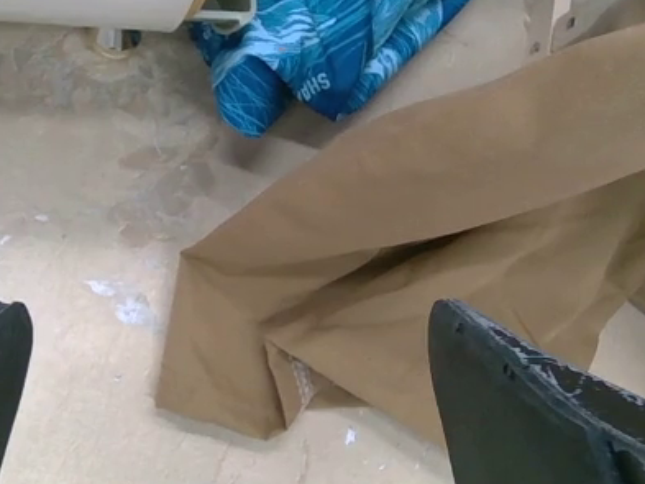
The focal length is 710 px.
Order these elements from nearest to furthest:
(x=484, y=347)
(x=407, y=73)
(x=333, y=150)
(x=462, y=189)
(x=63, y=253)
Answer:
(x=484, y=347) < (x=462, y=189) < (x=333, y=150) < (x=63, y=253) < (x=407, y=73)

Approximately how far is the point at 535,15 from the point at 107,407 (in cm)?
34.4

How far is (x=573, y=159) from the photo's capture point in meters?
0.20

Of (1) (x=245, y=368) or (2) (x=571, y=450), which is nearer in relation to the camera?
(2) (x=571, y=450)

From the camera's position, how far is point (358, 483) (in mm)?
356

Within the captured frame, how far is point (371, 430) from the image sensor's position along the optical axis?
36.4 cm

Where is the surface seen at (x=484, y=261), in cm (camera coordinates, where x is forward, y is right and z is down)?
(36.2, 8.0, 0.9)

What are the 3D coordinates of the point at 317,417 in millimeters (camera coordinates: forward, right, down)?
(354, -3, 86)

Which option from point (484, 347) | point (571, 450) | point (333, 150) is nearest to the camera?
point (571, 450)

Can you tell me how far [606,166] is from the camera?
205mm

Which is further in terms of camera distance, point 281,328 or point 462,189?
point 281,328

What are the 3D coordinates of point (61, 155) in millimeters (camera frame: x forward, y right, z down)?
(328, -126, -42)

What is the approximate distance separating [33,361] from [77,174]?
8.9cm

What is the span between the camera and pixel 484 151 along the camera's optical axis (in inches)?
8.57

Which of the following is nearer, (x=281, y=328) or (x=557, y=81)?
(x=557, y=81)

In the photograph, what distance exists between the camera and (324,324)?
335 mm

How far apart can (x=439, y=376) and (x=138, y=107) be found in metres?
0.25

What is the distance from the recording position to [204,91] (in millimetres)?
362

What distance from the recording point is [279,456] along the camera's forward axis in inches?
13.52

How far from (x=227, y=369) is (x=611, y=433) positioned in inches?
10.23

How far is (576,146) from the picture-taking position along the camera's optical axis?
0.20 metres

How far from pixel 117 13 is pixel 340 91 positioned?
112 mm
